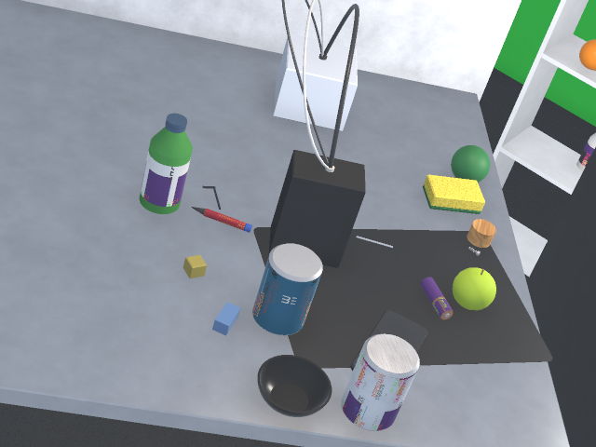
Query: what's the gap in depth from the can at pixel (380, 382) to the ball at pixel (470, 163)
[metres] Reply in plain English.
Result: Roughly 0.50 m.
Query: what's the gap in depth from the cube at pixel (195, 266) to the surface at (445, 48)
[metres] Reply in plain English.
Result: Roughly 0.55 m.
Query: I want to know how far the bottle at pixel (167, 167) is from the camera. [metres] Reply in plain English.
Result: Maybe 1.58 m.
Query: Along the viewing direction, how far away is the surface at (101, 359) (metres)? Reply in plain English.
Result: I'd estimate 1.39 m.
